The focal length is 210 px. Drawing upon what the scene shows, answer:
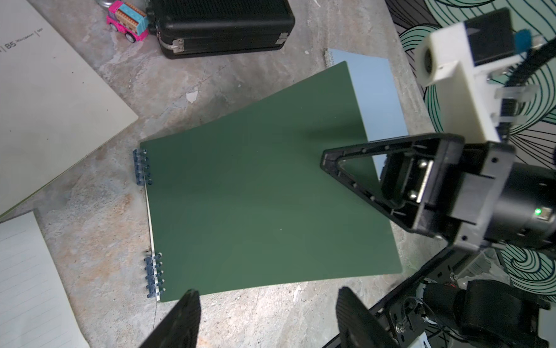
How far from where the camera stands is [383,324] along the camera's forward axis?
0.36m

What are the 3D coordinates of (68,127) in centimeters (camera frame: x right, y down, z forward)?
(-25.3, -5.3, 24.4)

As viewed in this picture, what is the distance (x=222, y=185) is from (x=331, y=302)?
0.26 meters

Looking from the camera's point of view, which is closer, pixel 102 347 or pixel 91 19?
pixel 102 347

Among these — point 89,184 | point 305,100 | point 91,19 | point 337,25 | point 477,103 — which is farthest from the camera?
point 337,25

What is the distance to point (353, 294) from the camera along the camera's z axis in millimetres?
86

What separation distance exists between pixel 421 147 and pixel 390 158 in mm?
21

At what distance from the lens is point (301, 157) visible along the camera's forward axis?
0.20 meters

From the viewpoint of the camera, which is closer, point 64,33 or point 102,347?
point 102,347

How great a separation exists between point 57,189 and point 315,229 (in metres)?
0.29

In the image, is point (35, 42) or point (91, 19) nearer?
point (35, 42)

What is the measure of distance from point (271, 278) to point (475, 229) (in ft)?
0.51

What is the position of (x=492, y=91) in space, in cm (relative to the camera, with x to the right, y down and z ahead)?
(15.2, -5.5, 15.8)

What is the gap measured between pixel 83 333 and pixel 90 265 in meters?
0.07

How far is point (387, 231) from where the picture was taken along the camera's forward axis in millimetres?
174

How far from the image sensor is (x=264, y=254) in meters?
0.21

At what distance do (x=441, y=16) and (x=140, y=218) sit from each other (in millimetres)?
762

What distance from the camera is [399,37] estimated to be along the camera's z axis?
62.4 centimetres

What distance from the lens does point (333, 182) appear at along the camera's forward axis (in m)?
0.19

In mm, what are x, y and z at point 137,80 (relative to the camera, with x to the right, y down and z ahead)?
(-196, -122, 285)

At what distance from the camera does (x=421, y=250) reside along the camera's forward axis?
44.6cm

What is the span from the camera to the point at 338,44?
469 millimetres

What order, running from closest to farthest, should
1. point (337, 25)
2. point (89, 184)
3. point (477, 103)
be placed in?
point (477, 103) → point (89, 184) → point (337, 25)
